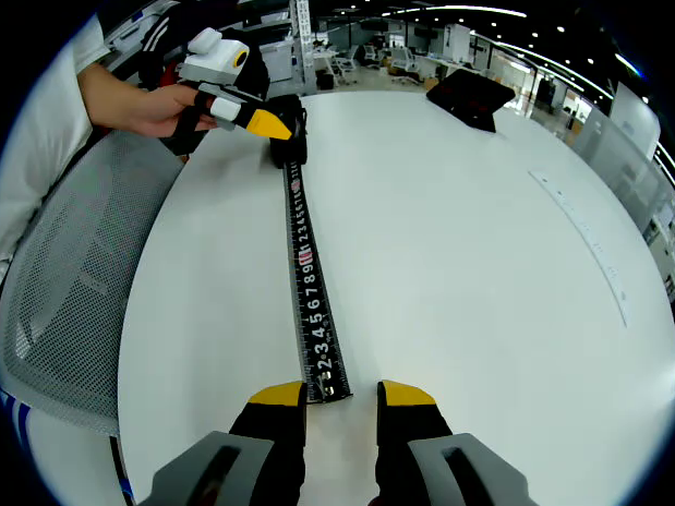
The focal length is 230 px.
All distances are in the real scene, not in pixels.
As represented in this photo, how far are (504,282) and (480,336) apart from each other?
55 millimetres

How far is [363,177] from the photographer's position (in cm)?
23.6

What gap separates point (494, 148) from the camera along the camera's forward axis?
0.285 metres

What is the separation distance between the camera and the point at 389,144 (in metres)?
0.280

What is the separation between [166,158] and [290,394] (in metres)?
0.430

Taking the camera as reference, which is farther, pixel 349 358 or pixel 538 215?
pixel 538 215

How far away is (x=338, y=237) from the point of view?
190mm

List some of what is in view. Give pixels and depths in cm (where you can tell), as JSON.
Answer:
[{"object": "mesh chair", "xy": [77, 286]}, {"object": "case", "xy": [288, 139]}, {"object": "blade", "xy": [308, 286], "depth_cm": 15.5}]

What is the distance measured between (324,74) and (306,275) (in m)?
4.147

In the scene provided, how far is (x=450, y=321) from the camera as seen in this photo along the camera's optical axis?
141mm

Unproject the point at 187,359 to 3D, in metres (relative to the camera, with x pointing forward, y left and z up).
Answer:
(0.133, 0.114, -0.078)

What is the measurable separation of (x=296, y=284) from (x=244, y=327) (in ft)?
0.161

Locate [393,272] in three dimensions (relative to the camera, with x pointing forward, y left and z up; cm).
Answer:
(16.7, -4.1, -1.4)

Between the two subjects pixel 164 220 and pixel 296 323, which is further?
pixel 164 220

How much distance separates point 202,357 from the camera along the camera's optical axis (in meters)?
0.134

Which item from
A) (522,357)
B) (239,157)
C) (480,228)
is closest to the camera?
(522,357)

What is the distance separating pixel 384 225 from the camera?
0.637 ft

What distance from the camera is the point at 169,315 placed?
0.154m
